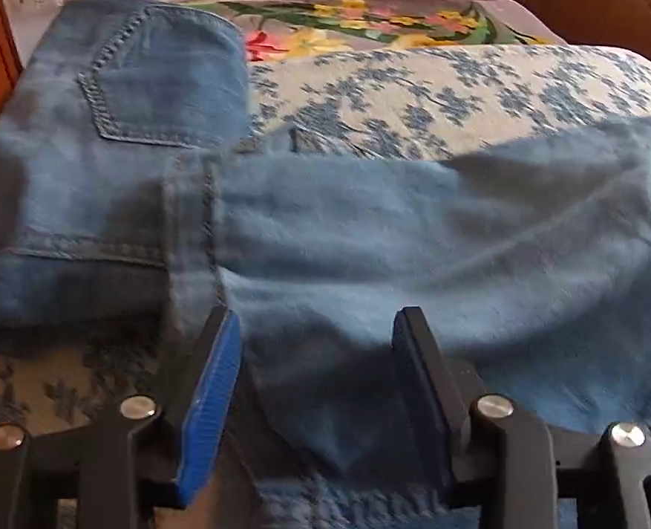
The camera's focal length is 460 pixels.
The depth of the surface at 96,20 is 0.27 metres.
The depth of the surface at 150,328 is 0.21 metres.
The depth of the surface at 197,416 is 0.08 metres.
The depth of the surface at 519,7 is 1.23 metres.
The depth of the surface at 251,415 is 0.14 metres.
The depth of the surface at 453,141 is 0.30 metres.
